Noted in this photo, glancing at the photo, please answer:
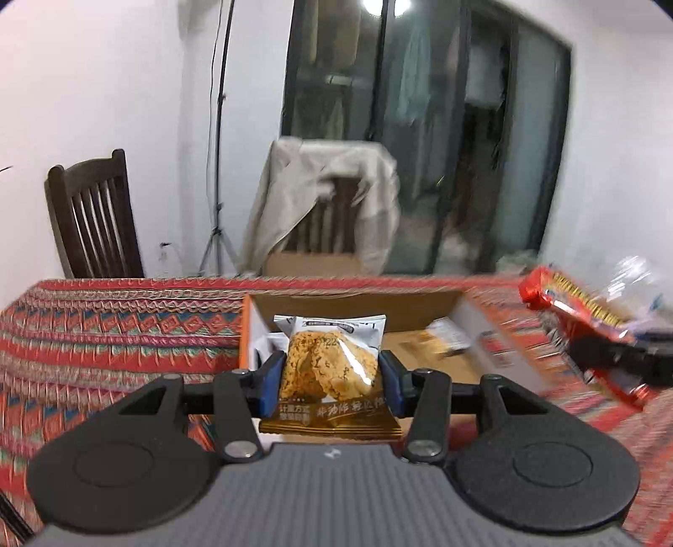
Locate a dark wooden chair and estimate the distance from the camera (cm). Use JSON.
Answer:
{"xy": [93, 219], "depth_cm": 67.3}

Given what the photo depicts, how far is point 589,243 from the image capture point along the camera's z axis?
6.653 feet

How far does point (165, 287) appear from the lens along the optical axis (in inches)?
20.21

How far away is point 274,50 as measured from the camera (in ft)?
4.589

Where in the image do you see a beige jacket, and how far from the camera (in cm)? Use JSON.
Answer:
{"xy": [378, 189], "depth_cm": 120.3}

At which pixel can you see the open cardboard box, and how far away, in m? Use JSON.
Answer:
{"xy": [425, 349], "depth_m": 0.419}

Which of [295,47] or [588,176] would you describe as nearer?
[295,47]

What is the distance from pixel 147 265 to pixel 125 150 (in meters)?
0.525

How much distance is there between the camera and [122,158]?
805mm

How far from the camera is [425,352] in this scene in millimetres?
416

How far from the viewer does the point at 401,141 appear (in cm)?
229.7

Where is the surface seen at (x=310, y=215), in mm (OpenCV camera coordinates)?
(-94, -259, 1237)

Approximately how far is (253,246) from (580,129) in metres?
2.799

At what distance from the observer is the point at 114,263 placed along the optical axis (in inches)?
31.73

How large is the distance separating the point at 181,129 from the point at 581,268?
318.5 cm

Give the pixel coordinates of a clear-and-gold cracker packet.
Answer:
(330,370)

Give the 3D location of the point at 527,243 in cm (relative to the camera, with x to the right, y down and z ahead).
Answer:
(176.0, -33.3, 245.7)

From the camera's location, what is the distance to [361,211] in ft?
4.065

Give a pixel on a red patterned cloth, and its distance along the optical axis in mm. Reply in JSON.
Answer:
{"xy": [105, 328], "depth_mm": 385}

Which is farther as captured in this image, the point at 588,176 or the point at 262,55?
the point at 588,176

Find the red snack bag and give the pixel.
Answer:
(576, 303)

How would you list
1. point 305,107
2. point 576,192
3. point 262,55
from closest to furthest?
1. point 262,55
2. point 305,107
3. point 576,192

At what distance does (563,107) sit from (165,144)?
3.009 m
